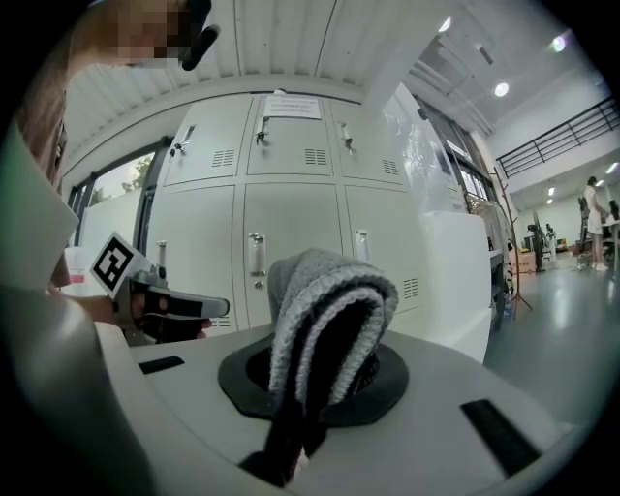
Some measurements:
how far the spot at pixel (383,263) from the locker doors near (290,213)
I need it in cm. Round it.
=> 31
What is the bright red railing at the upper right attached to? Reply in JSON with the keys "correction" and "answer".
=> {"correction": "The railing is dark, not bright red.", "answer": "It runs along an upper level of the room."}
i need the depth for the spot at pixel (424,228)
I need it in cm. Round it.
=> 47
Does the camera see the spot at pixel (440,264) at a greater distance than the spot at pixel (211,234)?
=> yes
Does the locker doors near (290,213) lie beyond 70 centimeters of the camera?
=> no
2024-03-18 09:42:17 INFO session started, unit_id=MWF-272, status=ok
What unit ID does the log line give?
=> MWF-272
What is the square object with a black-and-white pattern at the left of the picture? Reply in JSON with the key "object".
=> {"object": "fiducial marker"}
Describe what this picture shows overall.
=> A wide fisheye view looks past part of a device in the foreground, which holds a folded grey fabric item, towards a bank of pale metal cabinets. A black-and-white square marker is on the left. On the right, a large bright room with a shiny floor opens up, and a person stands in the distance.
